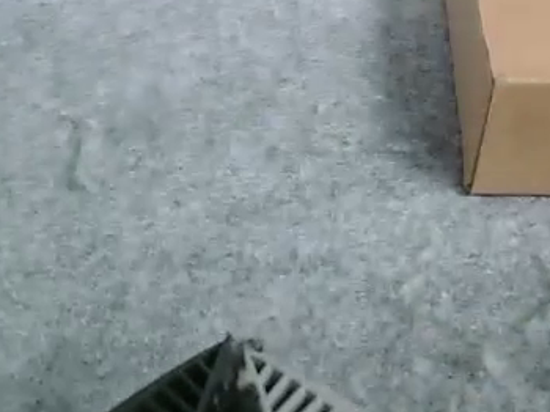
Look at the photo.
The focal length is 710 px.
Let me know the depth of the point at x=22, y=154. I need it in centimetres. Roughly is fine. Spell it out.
Twenty-nine centimetres
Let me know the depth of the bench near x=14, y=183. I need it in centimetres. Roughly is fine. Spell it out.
Twenty-eight centimetres
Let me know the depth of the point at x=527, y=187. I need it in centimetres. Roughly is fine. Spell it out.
Twenty-five centimetres
